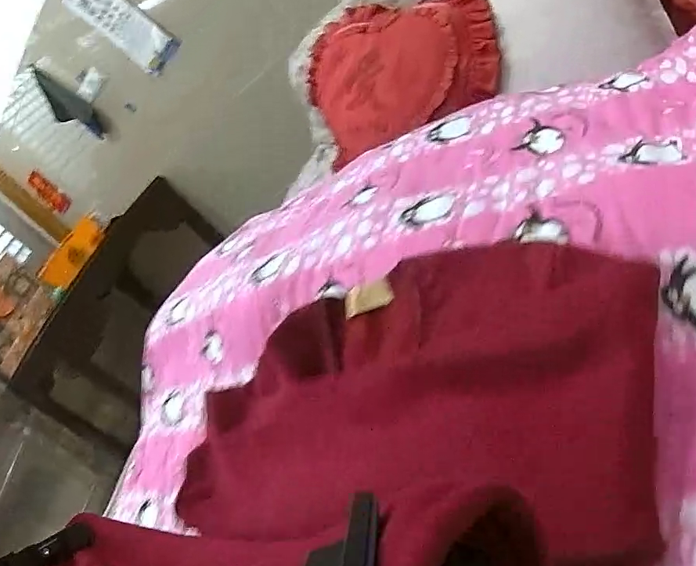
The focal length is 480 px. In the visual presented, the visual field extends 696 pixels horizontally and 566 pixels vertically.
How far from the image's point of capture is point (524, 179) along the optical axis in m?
0.356

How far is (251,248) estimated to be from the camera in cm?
60.3

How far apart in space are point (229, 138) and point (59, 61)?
0.852 m

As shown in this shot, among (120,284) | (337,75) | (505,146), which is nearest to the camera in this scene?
(505,146)

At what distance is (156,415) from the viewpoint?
0.595m

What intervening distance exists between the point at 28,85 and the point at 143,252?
3.458 feet

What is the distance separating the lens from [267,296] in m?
0.477

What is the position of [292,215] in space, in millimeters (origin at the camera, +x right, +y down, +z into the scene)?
(-73, -90, 630)

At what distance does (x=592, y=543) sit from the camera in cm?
15.7

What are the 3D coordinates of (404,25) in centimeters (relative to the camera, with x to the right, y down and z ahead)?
(8.6, -45.7, 75.3)

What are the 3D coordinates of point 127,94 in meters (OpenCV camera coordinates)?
(-0.836, -0.752, 1.601)

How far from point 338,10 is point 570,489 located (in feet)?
3.475

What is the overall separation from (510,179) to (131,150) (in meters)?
1.831

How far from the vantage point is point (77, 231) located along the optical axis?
1.625 m

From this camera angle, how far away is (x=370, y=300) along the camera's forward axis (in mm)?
361

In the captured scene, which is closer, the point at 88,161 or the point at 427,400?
the point at 427,400

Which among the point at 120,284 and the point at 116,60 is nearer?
the point at 116,60

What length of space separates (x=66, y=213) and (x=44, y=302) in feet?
1.697

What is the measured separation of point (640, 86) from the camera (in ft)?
1.139

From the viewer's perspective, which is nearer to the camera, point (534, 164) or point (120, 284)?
point (534, 164)

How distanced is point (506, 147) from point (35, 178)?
247.5 cm

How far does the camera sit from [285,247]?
0.533 m

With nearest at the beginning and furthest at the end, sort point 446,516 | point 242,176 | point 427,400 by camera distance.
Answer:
1. point 446,516
2. point 427,400
3. point 242,176
